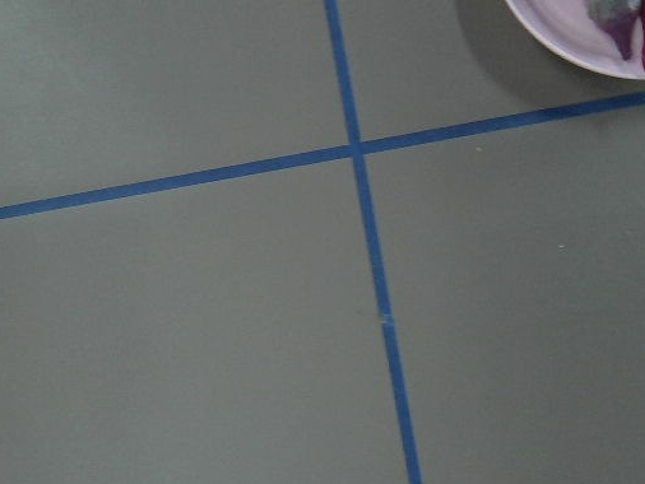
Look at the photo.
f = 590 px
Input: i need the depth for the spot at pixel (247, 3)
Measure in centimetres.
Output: about 48.7 cm
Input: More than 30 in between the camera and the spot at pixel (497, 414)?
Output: nope
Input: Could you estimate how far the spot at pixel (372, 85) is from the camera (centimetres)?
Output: about 47.4 cm
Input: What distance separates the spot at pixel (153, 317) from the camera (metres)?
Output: about 0.479 m
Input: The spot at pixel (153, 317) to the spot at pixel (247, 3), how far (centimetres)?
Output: about 26.6 cm
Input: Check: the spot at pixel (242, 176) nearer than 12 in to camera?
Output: nope
